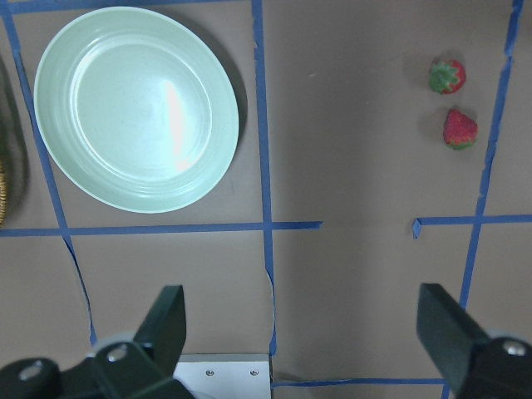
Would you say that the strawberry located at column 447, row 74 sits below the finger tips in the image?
No.
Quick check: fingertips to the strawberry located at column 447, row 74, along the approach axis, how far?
About 223 mm along the axis.
